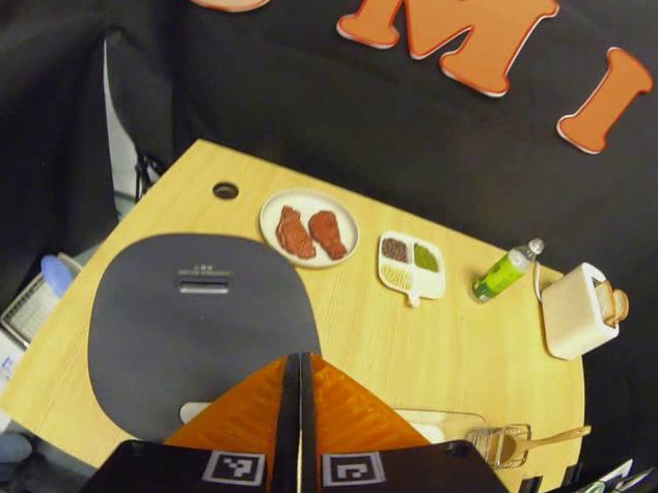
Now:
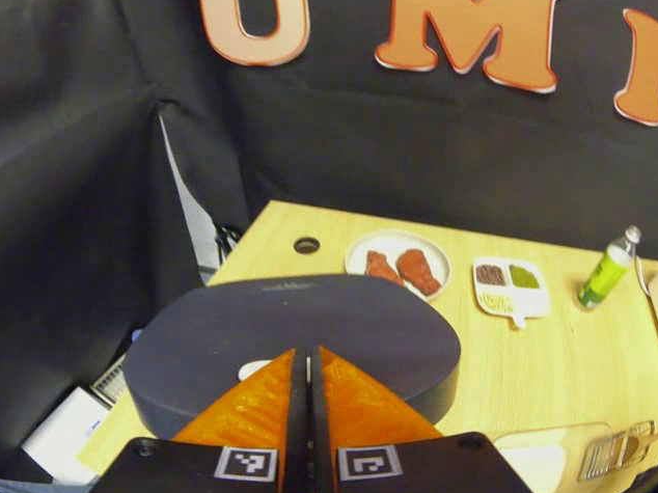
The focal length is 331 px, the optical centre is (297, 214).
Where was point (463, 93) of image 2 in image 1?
[411, 77]
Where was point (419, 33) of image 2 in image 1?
[389, 14]
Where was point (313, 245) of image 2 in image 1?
[232, 191]
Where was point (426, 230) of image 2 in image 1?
[342, 195]
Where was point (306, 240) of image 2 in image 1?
[226, 185]
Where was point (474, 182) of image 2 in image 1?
[398, 160]
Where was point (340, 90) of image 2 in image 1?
[292, 49]
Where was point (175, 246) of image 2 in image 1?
[94, 171]
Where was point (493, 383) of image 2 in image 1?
[382, 354]
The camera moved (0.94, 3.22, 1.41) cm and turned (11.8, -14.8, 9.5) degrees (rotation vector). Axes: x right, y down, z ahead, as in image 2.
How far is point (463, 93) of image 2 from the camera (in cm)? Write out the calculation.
Same point in image 1: (411, 77)
Lens distortion: too large to triangulate
Depth by eye ≈ 56.5 cm
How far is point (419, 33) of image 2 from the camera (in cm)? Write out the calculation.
Same point in image 1: (389, 14)
Lens distortion: too large to triangulate
Depth by eye ≈ 51.5 cm
